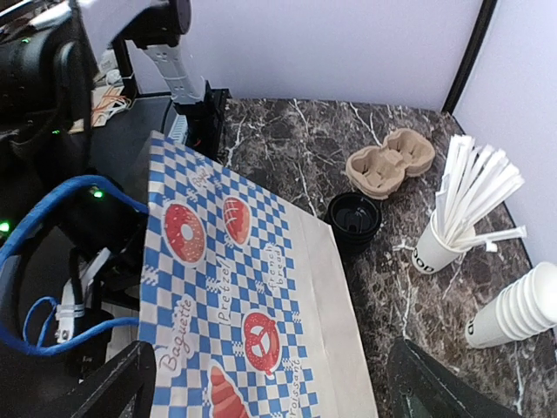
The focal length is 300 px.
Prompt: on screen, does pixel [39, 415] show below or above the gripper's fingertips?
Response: Below.

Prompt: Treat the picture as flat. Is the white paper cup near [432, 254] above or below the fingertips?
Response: Above.

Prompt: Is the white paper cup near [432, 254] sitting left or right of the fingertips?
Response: Right.

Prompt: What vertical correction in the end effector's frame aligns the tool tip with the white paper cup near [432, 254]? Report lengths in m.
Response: 0.168 m down.

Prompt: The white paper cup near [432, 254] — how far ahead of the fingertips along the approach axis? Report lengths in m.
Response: 0.301 m.

